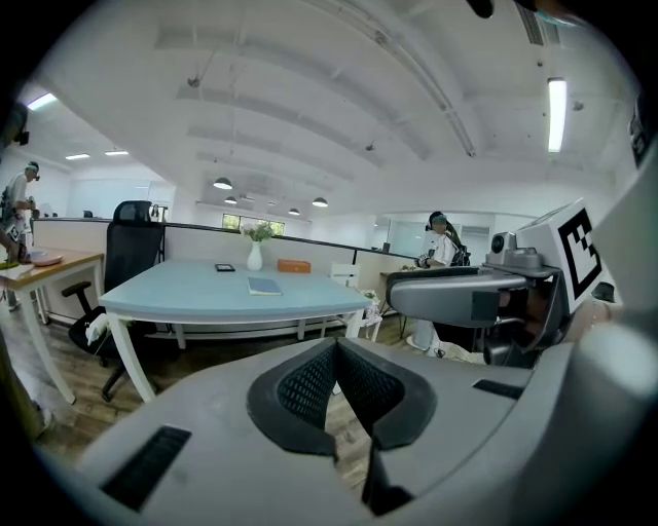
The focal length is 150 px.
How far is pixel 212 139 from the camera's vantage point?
110.57 inches

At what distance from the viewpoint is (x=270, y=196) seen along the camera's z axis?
6.26 meters

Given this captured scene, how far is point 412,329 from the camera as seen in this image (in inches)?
77.92

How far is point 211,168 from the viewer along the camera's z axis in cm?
380.2

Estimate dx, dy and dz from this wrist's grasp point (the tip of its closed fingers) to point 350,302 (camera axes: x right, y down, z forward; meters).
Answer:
(0.077, 0.146, 0.645)

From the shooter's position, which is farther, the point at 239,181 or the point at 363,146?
the point at 239,181

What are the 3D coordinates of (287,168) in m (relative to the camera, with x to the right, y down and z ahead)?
(-1.576, -3.236, 4.781)

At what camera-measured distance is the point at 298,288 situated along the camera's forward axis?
0.84m

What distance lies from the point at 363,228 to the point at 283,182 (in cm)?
365.8

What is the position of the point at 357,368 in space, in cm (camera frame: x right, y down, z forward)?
(1.4, 6.0, 7.7)

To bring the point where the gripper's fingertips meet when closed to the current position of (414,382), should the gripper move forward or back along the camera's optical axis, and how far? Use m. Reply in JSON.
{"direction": "back", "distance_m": 0.064}

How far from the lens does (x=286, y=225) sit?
6845 millimetres

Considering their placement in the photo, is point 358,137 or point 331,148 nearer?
point 358,137

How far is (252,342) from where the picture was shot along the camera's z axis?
1.28m

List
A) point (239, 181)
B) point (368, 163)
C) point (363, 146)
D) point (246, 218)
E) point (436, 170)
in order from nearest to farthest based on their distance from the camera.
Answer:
1. point (436, 170)
2. point (363, 146)
3. point (368, 163)
4. point (239, 181)
5. point (246, 218)

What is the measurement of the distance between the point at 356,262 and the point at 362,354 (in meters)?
1.75

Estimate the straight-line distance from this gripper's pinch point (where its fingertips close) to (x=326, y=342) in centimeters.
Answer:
1.9

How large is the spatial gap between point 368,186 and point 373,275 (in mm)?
3795

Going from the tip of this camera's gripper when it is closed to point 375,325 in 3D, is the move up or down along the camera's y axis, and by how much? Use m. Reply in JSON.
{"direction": "down", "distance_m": 0.523}

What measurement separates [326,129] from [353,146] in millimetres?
863

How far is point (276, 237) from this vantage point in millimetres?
1272

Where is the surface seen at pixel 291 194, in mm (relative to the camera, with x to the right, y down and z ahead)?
(-1769, -2895, 6191)

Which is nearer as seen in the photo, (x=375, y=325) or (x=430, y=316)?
(x=430, y=316)

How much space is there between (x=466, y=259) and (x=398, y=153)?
3488mm

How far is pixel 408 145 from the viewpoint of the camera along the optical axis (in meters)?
2.91

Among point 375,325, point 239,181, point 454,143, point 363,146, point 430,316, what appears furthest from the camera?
point 239,181

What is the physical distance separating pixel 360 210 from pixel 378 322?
4329 millimetres
